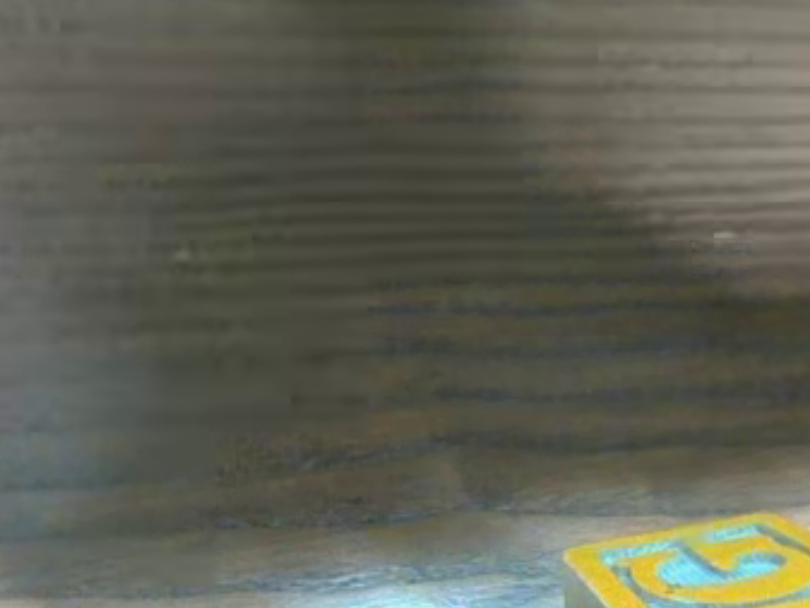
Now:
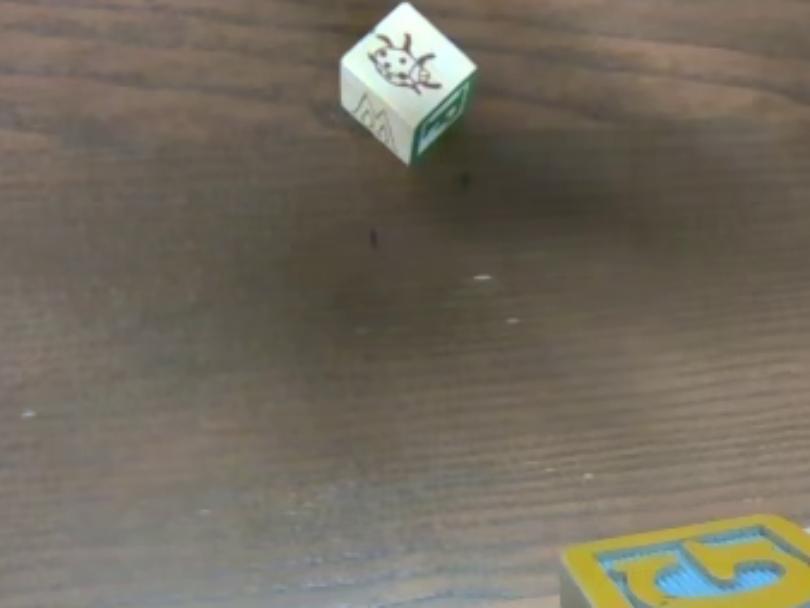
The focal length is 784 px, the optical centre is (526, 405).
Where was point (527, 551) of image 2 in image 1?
[606, 368]
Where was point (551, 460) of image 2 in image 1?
[657, 200]
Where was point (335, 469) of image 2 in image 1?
[236, 186]
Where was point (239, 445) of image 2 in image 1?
[26, 119]
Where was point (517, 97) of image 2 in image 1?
out of view
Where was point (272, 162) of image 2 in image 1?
out of view
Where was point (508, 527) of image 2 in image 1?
[573, 322]
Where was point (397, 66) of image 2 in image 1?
out of view
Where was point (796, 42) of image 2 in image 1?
out of view
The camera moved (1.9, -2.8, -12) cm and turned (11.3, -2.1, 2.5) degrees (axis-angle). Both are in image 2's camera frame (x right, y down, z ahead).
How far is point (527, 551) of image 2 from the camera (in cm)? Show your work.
Match in image 1: (606, 368)
Lens distortion: small
Corrected for the turn = (606, 368) rotated by (-11.3, 2.1, -2.5) degrees = (638, 520)
Disparity in x = 638 - 527 = 111 px
Pixels from centre = 638 - 526 = 112 px
Depth = (focal length · move right - pixels from centre · move ahead) / disparity = (784 · 1.9 - 112 · (-12)) / 111 = (1489.6 - (-1344)) / 111 = 2833.6 / 111 = 25.5 cm
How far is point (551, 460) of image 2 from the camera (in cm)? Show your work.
Match in image 1: (657, 200)
Lens distortion: small
Corrected for the turn = (657, 200) rotated by (-11.3, 2.1, -2.5) degrees = (677, 352)
Disparity in x = 677 - 551 = 126 px
Pixels from centre = 677 - 526 = 151 px
Depth = (focal length · move right - pixels from centre · move ahead) / disparity = (784 · 1.9 - 151 · (-12)) / 126 = (1489.6 - (-1812)) / 126 = 3301.6 / 126 = 26.2 cm
